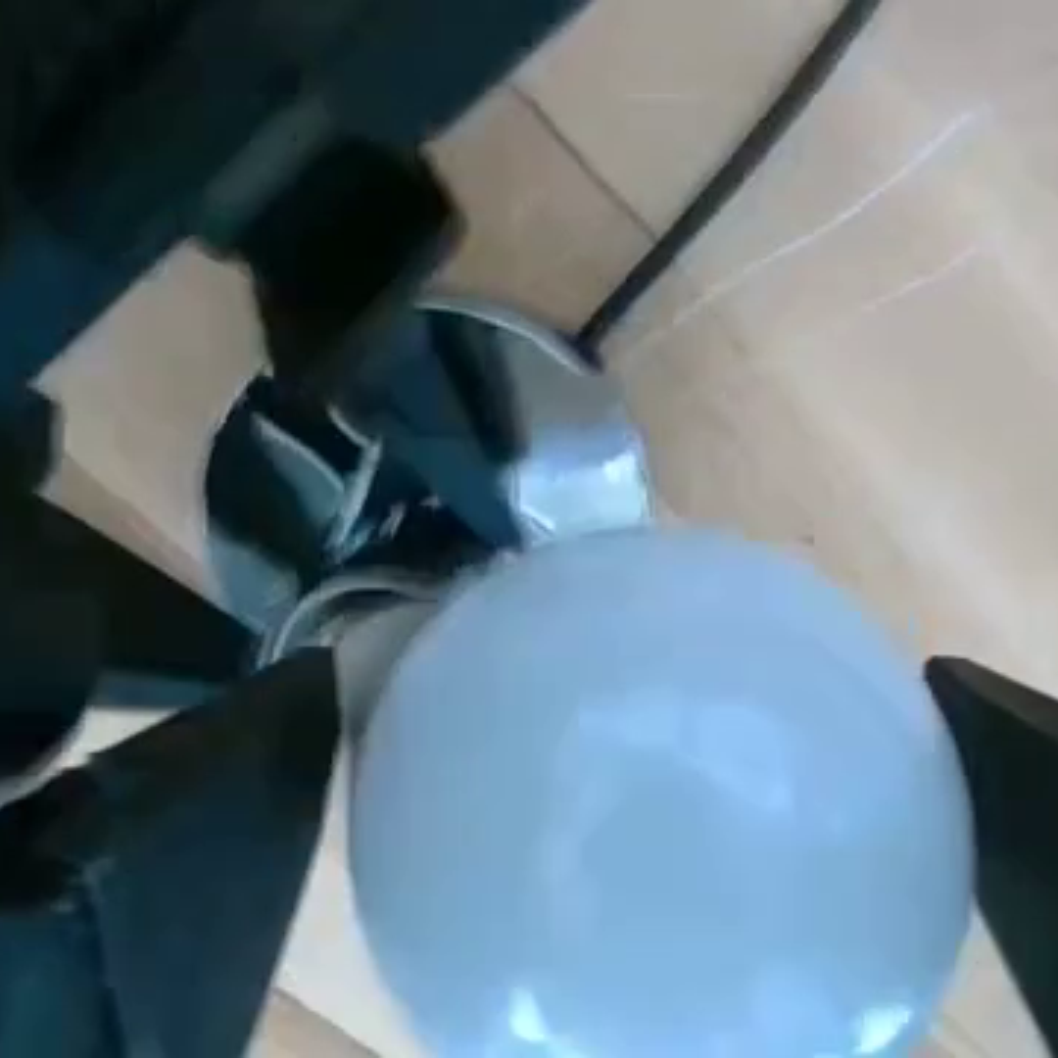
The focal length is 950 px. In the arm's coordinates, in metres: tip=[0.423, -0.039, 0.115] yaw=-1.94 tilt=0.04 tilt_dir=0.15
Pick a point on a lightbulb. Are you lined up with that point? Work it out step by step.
Lightbulb: at (656, 792)
Spot straight below the gripper: (635, 693)
Error right in the image ≈ 0.000 m
Error up in the image ≈ 0.004 m
Image right, in the arm's axes = (cos(yaw), sin(yaw)) = (cos(-1.94), sin(-1.94)) = (-0.361, -0.933)
Image up, in the arm's axes = (-sin(yaw), cos(yaw)) = (0.933, -0.361)
Move = error right × image right + error up × image up = 0.000 × (-0.361, -0.933) + 0.004 × (0.933, -0.361) = (0.004, -0.001) m
Goal = tip + move = (0.423, -0.039) + (0.004, -0.001) = (0.427, -0.040) m
Length of the move = √(0.004² + (-0.001)²) = 0.004 m
Lined up (within 0.02 m)? 0.004 < 0.02, so yes
